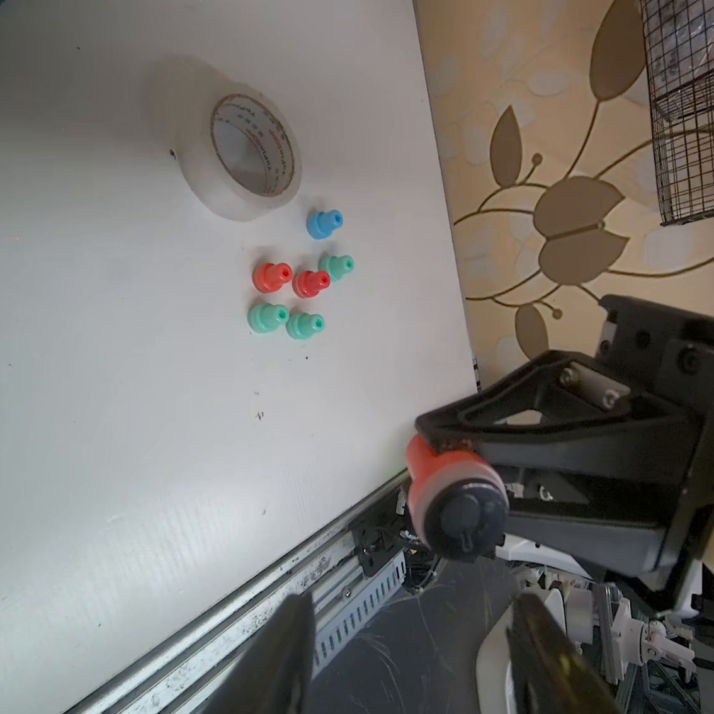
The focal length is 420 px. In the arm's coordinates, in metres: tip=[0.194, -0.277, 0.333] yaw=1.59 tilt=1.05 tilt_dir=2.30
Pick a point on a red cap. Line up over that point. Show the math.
Red cap: at (312, 281)
Spot straight below the gripper: (39, 498)
Error right in the picture: about 0.192 m
Error up in the picture: about 0.186 m
Picture right, in the arm's axes = (cos(yaw), sin(yaw)) = (cos(1.59), sin(1.59)) = (-0.019, 1.000)
Picture up, in the arm's axes = (-sin(yaw), cos(yaw)) = (-1.000, -0.019)
Move = error right * picture right + error up * picture up = 0.192 * (-0.019, 1.000) + 0.186 * (-1.000, -0.019) = (-0.190, 0.188) m
Target = tip + move = (0.194, -0.277) + (-0.190, 0.188) = (0.004, -0.089) m
Length of the move = sqrt((-0.190)^2 + 0.188^2) = 0.267 m
Lined up before the move (within 0.02 m)? 0.267 >= 0.02, so no
